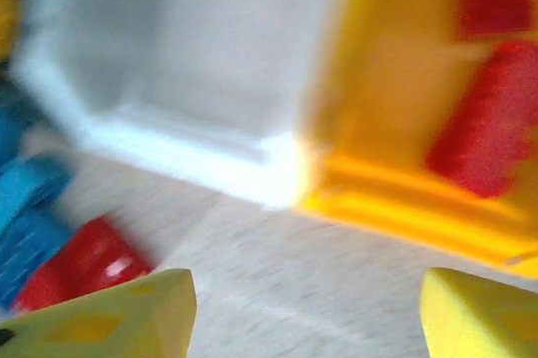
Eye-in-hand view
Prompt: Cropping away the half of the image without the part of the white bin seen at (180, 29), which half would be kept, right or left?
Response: Left.

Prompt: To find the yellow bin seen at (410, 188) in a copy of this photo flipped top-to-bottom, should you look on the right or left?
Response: Right.

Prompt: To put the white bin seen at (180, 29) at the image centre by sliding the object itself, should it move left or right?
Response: Right.

